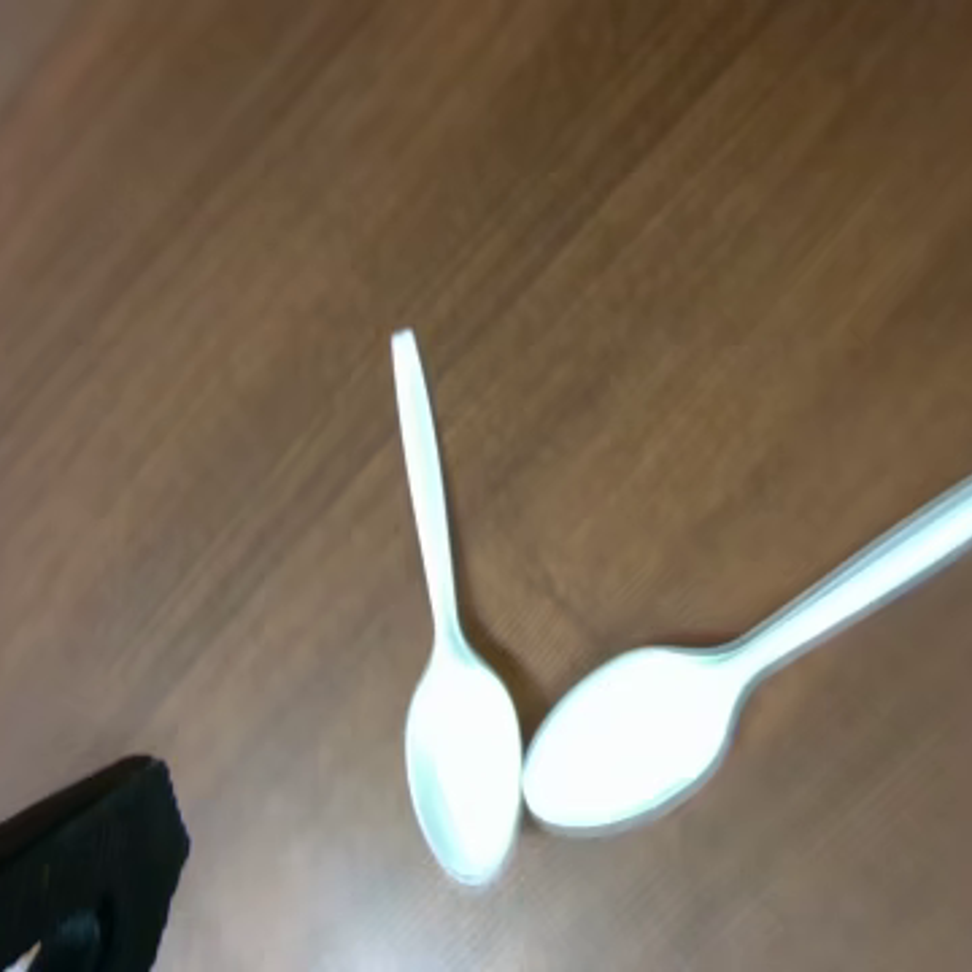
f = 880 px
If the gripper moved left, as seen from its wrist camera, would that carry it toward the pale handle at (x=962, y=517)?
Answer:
No
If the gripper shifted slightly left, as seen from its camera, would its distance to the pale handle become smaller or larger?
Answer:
Larger
